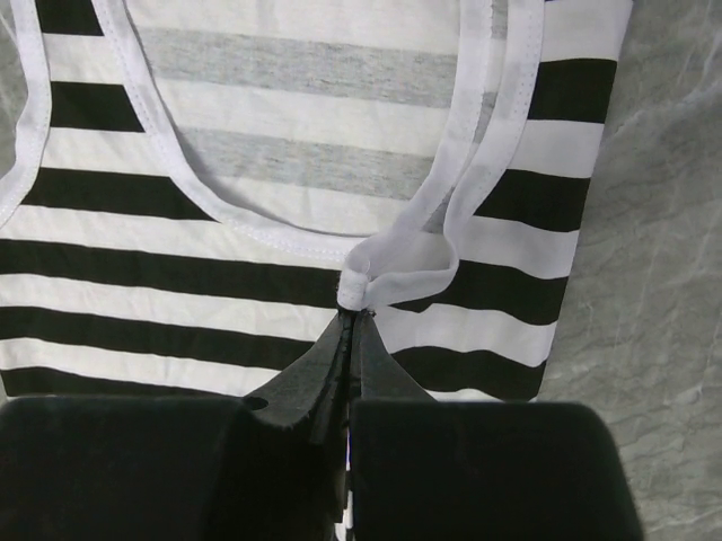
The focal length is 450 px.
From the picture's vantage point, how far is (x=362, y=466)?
3.1 cm

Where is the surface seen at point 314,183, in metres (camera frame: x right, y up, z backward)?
(-0.024, 0.037, -0.193)

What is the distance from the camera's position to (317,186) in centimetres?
19.3

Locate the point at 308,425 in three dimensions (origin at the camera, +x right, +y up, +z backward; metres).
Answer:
(-0.008, -0.020, -0.056)

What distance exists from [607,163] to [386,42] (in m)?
0.099

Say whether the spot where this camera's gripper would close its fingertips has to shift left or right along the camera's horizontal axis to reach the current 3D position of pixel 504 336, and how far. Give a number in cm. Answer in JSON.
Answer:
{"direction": "right", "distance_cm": 6.6}

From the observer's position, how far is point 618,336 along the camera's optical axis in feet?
0.639

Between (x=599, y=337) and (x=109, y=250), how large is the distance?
0.775ft

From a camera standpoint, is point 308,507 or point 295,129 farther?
point 295,129

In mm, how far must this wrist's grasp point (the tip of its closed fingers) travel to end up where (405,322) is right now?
60

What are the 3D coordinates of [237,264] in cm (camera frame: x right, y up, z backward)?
(-6.3, 0.2, -21.1)

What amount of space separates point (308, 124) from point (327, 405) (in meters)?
0.138

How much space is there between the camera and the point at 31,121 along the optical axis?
0.662 ft

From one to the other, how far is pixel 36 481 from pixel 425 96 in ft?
0.566

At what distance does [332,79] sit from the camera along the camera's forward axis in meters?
0.178

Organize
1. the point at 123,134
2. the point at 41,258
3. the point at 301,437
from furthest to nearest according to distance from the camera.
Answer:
the point at 41,258, the point at 123,134, the point at 301,437

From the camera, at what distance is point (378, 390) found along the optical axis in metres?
0.082

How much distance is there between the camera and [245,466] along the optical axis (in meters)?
0.037

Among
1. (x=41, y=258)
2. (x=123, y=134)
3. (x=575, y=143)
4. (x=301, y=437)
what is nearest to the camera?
(x=301, y=437)

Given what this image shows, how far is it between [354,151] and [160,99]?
0.287 feet

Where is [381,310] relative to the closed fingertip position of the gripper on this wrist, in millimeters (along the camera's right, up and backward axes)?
(11, 0, -51)

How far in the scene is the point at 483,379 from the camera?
0.208 m

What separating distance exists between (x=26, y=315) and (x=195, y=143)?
14.5cm

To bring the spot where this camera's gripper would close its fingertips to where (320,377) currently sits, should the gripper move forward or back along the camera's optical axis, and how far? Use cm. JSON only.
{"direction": "back", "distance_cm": 5.9}

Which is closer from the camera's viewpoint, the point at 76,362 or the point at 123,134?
the point at 123,134

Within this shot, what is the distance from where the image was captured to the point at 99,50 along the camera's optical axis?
0.186 metres
